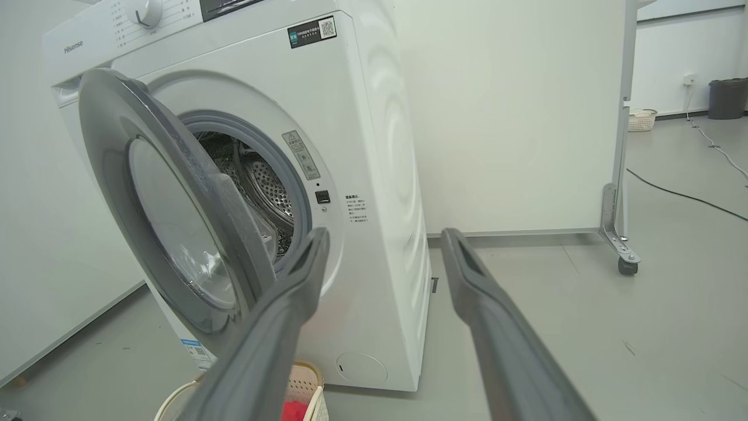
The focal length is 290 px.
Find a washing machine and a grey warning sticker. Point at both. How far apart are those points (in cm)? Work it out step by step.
Washing machine: pixel (229, 98), depth: about 38.6 cm
Grey warning sticker: pixel (292, 138), depth: about 39.5 cm
Offset across the image: about 9.8 cm
Depth offset = 39.5 - 38.6 = 0.9 cm
Total distance = sqrt(offset across the image^2 + depth offset^2) = sqrt(9.8^2 + 0.9^2) = 9.8 cm
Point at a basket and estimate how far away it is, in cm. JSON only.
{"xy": [305, 380], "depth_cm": 52.3}
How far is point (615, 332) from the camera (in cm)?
56.8
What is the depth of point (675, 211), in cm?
93.0
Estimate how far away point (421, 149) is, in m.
0.87
